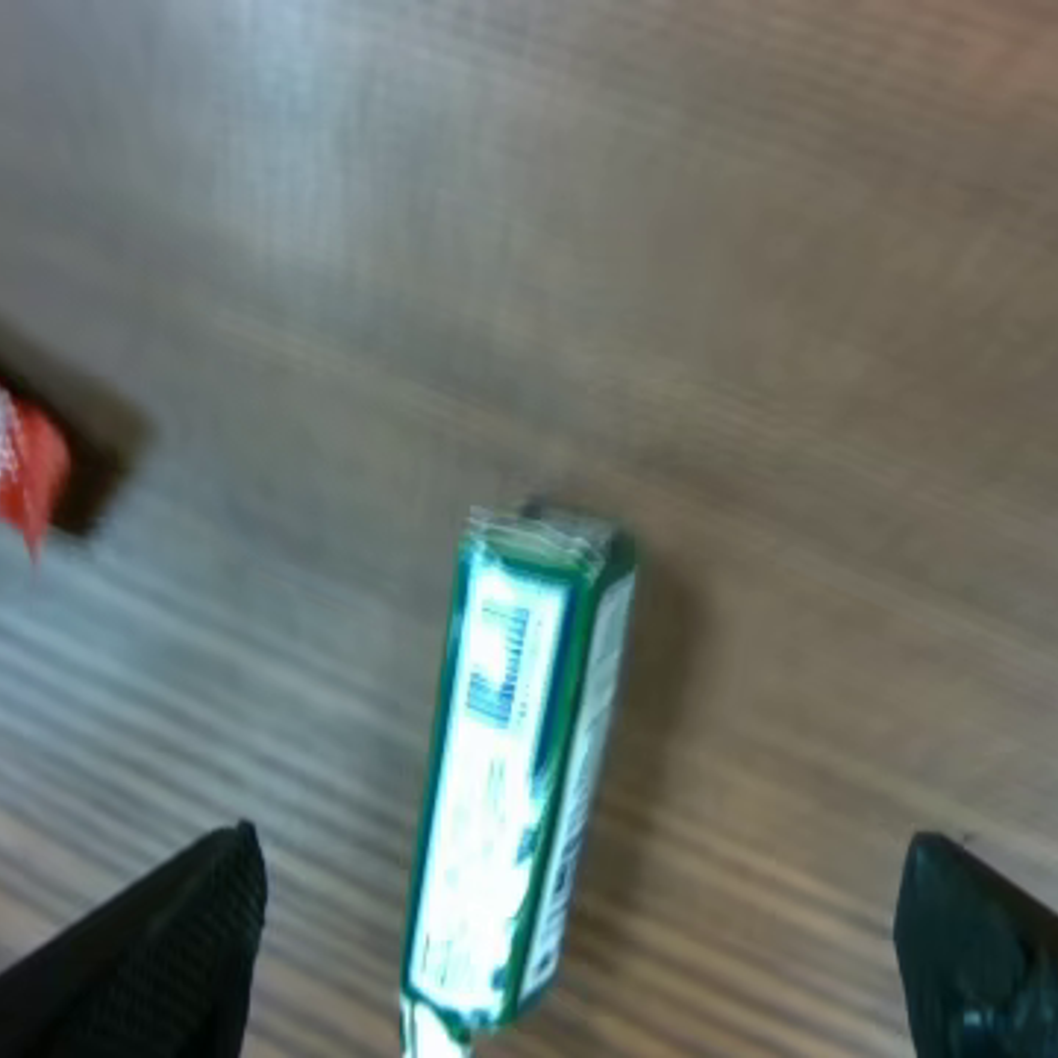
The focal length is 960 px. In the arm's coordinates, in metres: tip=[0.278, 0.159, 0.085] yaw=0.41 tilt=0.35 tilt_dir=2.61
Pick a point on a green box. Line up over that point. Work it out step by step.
Green box: at (545, 559)
Spot straight below the gripper: (685, 636)
Offset right in the image ~ -0.019 m
Offset up in the image ~ 0.020 m
Image right, in the arm's axes = (cos(yaw), sin(yaw)) = (cos(0.41), sin(0.41)) = (0.917, 0.399)
Image up, in the arm's axes = (-sin(yaw), cos(yaw)) = (-0.399, 0.917)
Move = offset right * image right + offset up * image up = -0.019 * (0.917, 0.399) + 0.020 * (-0.399, 0.917) = (-0.025, 0.011) m
Goal = tip + move = (0.278, 0.159) + (-0.025, 0.011) = (0.253, 0.170) m
Distance to move = sqrt((-0.025)**2 + 0.011**2) = 0.027 m
Lined up to begin with (within 0.02 m)? 0.027 >= 0.02, so no
